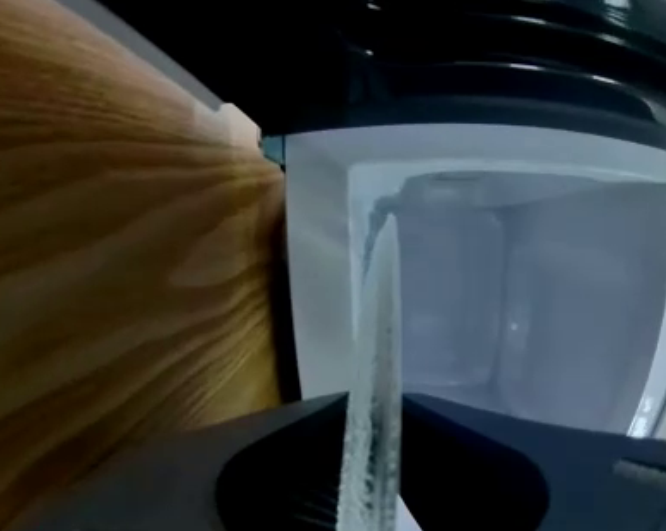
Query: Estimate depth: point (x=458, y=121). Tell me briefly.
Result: 7.9 cm.
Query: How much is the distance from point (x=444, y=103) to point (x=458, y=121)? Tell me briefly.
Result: Around 1.2 cm.
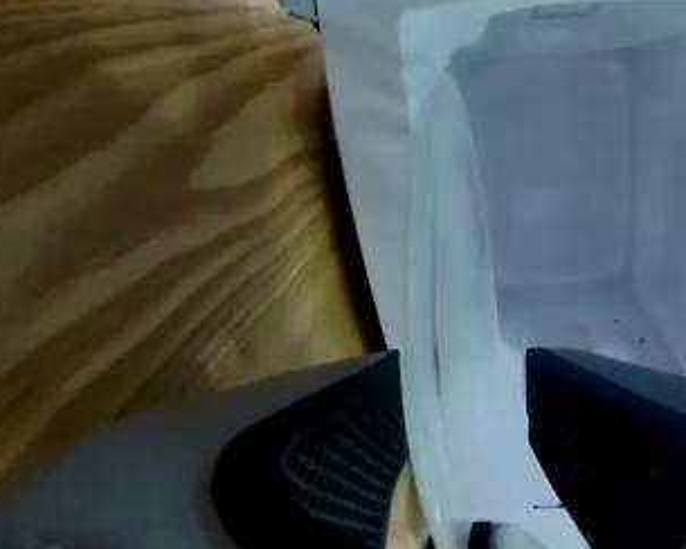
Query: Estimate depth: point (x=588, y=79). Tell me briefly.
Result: 23.7 cm.
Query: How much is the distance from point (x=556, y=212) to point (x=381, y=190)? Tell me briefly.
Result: Around 28.8 cm.
